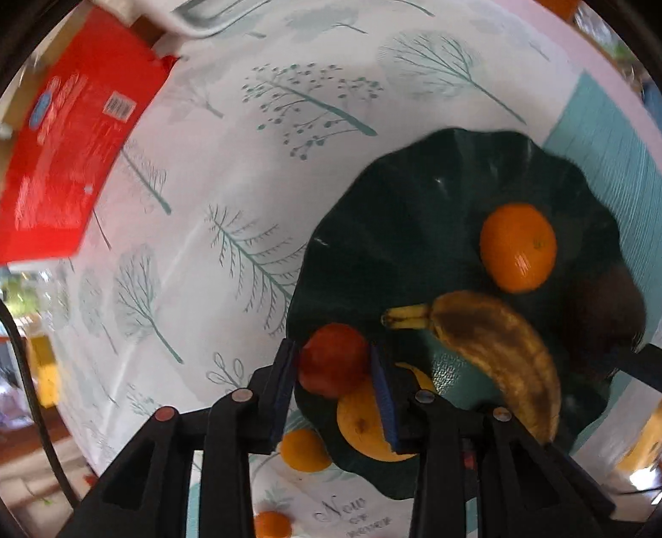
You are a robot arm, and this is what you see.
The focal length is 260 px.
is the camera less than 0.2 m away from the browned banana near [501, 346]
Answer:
Yes.
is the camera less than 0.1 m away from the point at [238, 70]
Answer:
No.
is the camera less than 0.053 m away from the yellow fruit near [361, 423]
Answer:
No.
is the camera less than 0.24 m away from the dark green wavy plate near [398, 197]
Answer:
Yes.
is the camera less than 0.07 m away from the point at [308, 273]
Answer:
No.
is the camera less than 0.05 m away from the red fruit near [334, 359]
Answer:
No.
